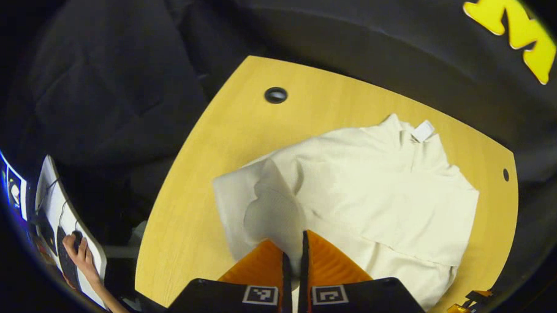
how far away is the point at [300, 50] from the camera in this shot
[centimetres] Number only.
41.4

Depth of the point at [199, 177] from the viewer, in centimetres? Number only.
34.9

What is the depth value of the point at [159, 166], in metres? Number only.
0.897

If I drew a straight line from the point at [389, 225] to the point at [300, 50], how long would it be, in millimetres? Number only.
478

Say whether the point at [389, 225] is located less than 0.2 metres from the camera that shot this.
no

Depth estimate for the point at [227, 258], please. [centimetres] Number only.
28.2

